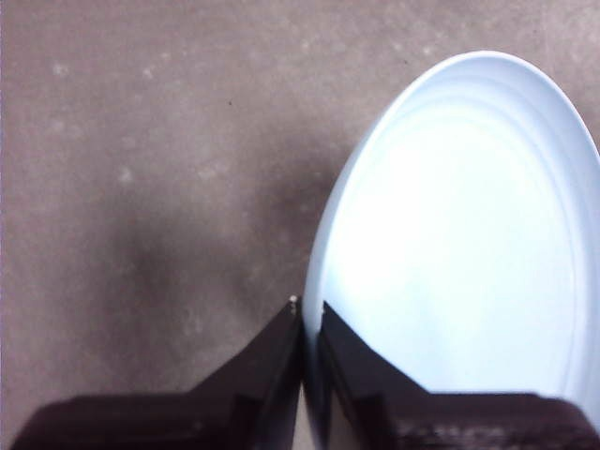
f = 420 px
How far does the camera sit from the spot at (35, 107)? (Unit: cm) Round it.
The depth is 40 cm.

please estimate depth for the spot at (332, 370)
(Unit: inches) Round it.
Maybe 4 in.

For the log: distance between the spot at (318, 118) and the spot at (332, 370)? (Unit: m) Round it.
~0.40 m

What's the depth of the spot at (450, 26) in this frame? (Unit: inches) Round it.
I'd say 22 in.

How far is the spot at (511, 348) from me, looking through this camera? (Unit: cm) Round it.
The camera is 21 cm from the spot at (511, 348).

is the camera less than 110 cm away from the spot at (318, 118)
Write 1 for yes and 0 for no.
1

